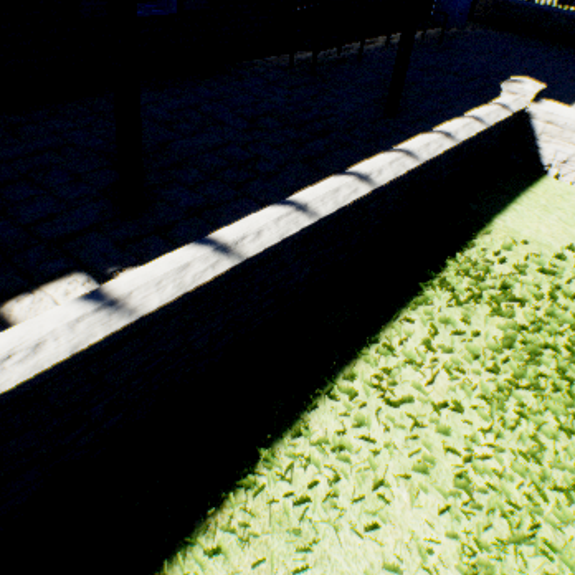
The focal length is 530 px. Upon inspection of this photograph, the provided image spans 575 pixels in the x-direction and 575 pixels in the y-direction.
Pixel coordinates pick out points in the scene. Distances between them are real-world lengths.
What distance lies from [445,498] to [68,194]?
423 cm

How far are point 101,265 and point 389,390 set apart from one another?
250 centimetres

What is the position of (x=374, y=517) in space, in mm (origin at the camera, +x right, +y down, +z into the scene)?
(515, 1328, 3332)

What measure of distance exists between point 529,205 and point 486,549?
4297mm

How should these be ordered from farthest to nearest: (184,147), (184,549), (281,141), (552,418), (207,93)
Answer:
(207,93)
(281,141)
(184,147)
(552,418)
(184,549)

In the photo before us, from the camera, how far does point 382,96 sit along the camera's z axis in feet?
28.6

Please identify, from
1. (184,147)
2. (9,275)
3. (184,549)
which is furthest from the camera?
(184,147)

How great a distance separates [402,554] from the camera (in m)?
3.20

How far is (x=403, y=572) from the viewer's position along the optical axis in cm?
313

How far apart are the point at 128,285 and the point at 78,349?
18.0 inches

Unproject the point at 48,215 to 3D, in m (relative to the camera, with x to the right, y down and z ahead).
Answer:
(-2.21, -0.69, 4.89)

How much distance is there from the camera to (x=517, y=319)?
466cm

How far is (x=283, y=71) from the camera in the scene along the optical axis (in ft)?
30.1

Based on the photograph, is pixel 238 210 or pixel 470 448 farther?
pixel 238 210

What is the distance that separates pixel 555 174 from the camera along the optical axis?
22.8ft

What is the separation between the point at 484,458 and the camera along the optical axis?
3598 millimetres

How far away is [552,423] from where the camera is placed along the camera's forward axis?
153 inches

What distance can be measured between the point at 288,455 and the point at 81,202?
3.18 metres

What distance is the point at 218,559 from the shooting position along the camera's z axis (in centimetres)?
312

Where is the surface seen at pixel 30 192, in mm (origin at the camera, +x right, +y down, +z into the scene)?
(-2523, -961, 5156)

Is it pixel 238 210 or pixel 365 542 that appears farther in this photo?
pixel 238 210

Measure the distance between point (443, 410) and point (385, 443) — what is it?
1.84ft

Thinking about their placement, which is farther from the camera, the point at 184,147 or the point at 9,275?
the point at 184,147
